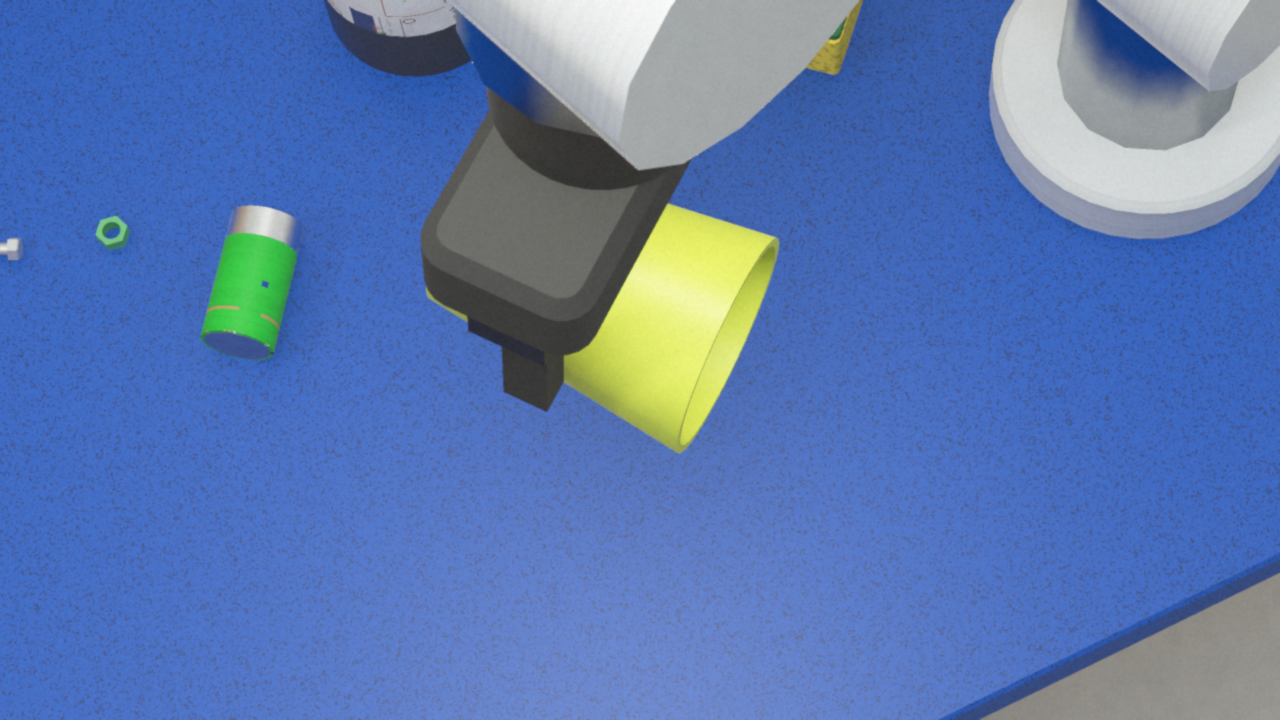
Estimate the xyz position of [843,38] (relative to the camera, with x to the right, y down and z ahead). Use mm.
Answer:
(92, -145, 1334)

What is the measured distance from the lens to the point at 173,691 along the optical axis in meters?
1.264

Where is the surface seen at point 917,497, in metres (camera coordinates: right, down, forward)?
(0.120, 0.059, 1.278)

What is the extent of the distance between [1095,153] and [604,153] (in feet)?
1.753

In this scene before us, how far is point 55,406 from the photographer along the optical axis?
1.316 meters

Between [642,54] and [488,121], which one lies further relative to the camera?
[488,121]

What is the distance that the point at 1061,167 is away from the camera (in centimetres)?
129.4

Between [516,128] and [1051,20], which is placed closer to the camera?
[516,128]

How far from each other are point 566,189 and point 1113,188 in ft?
1.684

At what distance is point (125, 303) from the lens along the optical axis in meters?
1.332

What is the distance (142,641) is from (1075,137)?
46.1cm

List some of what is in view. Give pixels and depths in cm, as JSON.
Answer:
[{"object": "battery", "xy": [252, 282], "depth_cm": 129.7}]

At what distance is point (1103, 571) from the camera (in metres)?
1.262

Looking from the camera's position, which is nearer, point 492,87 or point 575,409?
point 492,87

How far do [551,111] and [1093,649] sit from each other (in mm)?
558

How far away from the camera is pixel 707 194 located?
1.336 m

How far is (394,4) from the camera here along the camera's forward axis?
130.1 centimetres

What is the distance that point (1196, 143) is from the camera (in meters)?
1.294
